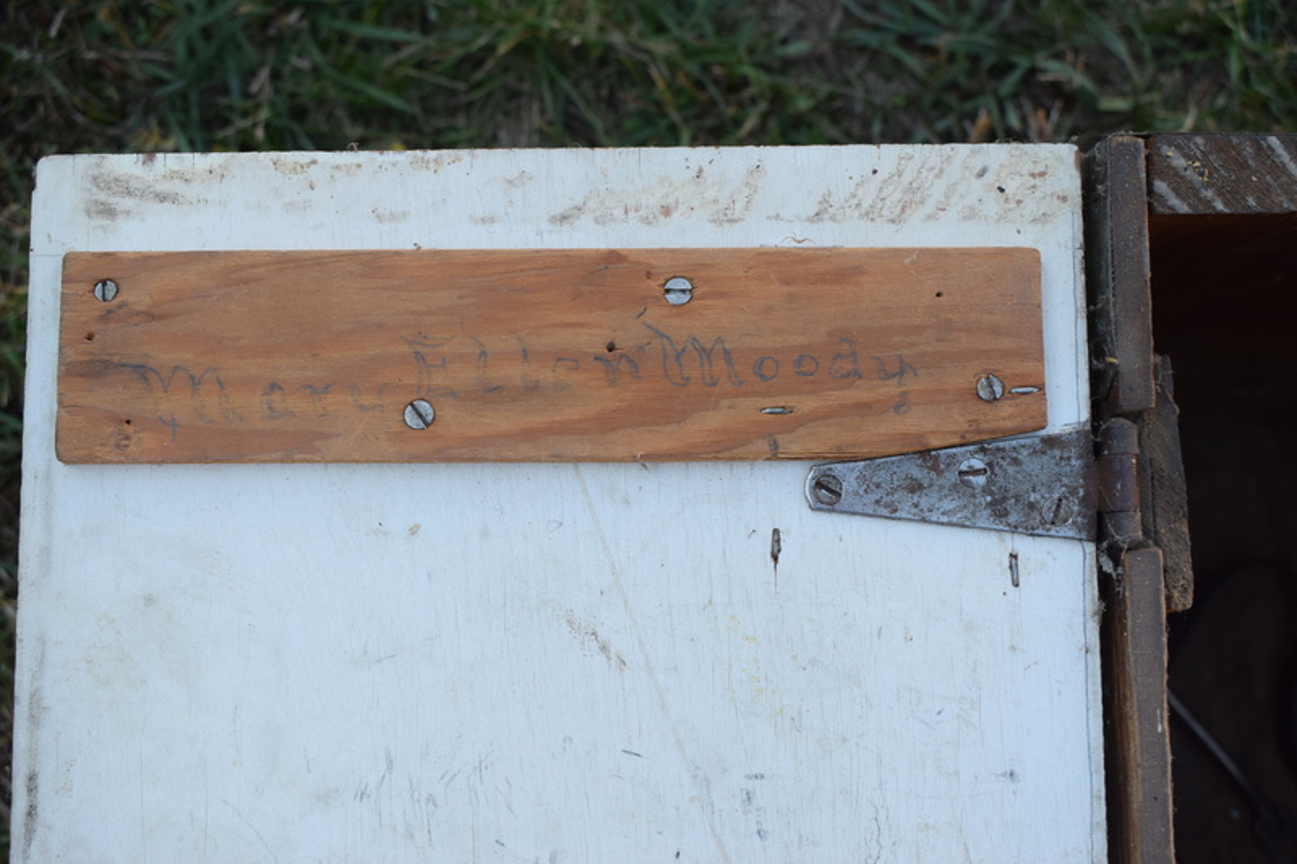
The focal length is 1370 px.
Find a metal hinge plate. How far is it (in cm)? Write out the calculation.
Position in the image: (971, 485)
Opposite edges: (806, 488), (1091, 485)
Size in pixels = sqrt((1091 - 806)^2 + (488 - 485)^2) = 285 px
True size: about 7.7 cm
Distance from the camera = focal length * true size / size in pixels = 1370 * 7.7 / 285 = 37.0 cm
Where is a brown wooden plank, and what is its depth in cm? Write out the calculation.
Position in the image: (543, 354)
Opposite edges: (65, 362), (1038, 346)
Size in pixels = sqrt((1038 - 65)^2 + (362 - 346)^2) = 973 px
True size: about 26.3 cm
Distance from the camera = focal length * true size / size in pixels = 1370 * 26.3 / 973 = 37.0 cm
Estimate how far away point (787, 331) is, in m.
0.370
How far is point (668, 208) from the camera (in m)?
0.381
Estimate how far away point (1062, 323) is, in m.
0.375
